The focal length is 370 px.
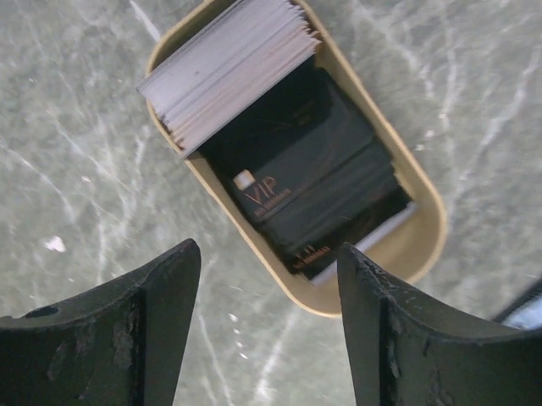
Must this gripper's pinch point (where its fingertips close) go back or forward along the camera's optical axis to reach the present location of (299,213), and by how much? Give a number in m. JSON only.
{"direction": "forward", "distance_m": 0.075}

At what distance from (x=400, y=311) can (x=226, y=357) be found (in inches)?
8.63

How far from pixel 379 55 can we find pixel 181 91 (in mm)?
128

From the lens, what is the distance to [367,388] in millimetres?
94

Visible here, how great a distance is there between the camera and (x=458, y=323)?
0.07 metres

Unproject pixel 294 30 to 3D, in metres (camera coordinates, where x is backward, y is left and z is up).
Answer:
(-0.176, -0.011, 0.083)

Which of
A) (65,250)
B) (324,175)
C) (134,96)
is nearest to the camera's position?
(324,175)

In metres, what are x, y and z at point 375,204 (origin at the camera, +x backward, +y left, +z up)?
(-0.222, -0.064, -0.001)

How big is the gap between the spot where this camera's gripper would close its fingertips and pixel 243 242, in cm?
10.6

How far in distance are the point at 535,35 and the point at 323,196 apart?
167mm

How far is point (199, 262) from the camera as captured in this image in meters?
0.15

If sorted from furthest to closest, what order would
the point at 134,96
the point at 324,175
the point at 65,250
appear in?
the point at 65,250 > the point at 134,96 > the point at 324,175

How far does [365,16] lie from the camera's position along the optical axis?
8.89 inches

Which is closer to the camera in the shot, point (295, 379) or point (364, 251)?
point (364, 251)

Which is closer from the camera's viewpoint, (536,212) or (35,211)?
(536,212)

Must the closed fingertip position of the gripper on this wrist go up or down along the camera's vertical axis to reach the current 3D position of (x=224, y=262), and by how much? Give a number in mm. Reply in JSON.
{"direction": "down", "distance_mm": 23}

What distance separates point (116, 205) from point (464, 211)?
23.7 cm

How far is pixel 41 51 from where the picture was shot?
24.3 centimetres

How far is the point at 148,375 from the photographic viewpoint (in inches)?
3.68

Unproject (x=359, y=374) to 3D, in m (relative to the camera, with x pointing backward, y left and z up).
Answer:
(-0.103, -0.025, -0.049)

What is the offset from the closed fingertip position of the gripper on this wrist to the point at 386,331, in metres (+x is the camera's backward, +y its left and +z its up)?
(0.072, -0.026, -0.009)

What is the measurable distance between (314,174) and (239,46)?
0.08m

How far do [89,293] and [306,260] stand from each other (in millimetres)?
156

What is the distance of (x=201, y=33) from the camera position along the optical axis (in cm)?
18.3

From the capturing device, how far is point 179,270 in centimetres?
11.9

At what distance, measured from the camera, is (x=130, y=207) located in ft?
0.84

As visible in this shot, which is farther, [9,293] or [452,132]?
[9,293]
